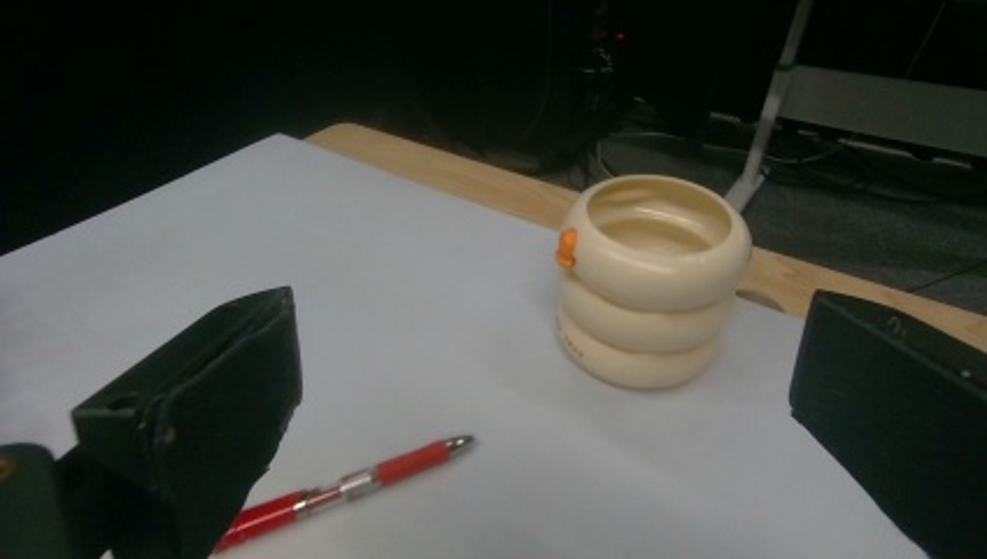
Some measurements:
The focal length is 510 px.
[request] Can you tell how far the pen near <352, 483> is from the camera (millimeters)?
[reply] Somewhere near 259 mm.
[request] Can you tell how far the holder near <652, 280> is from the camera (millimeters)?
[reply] Somewhere near 251 mm.
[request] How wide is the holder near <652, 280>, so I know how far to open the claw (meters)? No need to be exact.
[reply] 0.10 m, roughly.
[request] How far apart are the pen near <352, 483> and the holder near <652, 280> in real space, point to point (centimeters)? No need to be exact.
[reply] About 18 cm.
